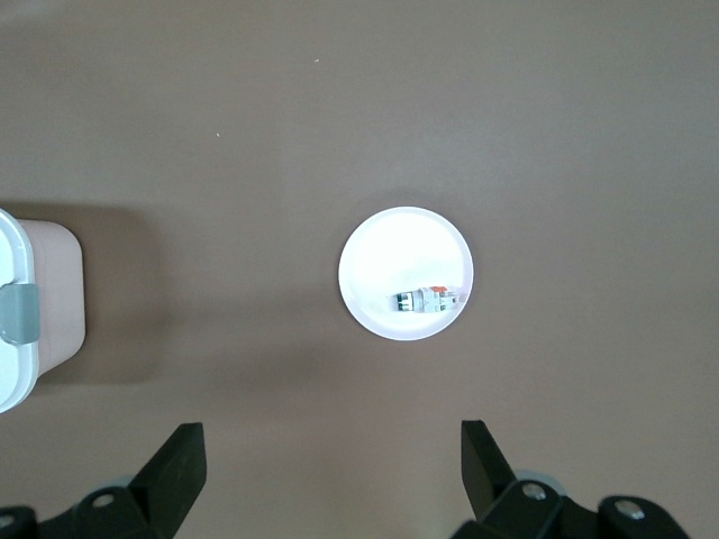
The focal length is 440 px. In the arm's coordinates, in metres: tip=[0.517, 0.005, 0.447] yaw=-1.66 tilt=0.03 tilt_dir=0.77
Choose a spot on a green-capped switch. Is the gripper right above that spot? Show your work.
Green-capped switch: pixel (427, 301)
Where the gripper would land: (359, 283)
Error right in the image ≈ 0.091 m
Error up in the image ≈ -0.022 m
Image right, in the arm's axes = (cos(yaw), sin(yaw)) = (cos(-1.66), sin(-1.66)) = (-0.089, -0.996)
Image up, in the arm's axes = (-sin(yaw), cos(yaw)) = (0.996, -0.089)
Move = error right × image right + error up × image up = 0.091 × (-0.089, -0.996) + (-0.022) × (0.996, -0.089) = (-0.030, -0.089) m
Goal = tip + move = (0.517, 0.005) + (-0.030, -0.089) = (0.487, -0.084) m
Length of the move = √((-0.030)² + (-0.089)²) = 0.094 m
Lined up (within 0.02 m)? 0.094 ≥ 0.02, so no
